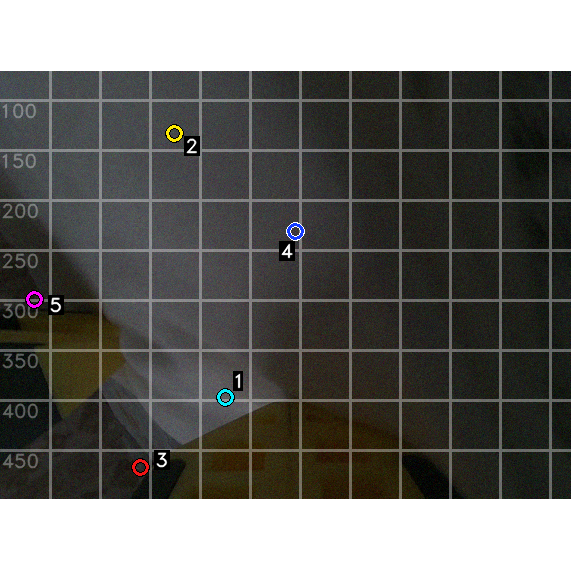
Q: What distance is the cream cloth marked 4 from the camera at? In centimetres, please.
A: 7.3cm
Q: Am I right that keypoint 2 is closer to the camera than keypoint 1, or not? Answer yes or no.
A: yes
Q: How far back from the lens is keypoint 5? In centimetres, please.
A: 57.6cm
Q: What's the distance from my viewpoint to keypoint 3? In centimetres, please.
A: 63.0cm
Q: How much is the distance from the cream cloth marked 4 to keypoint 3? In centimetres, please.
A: 71.0cm
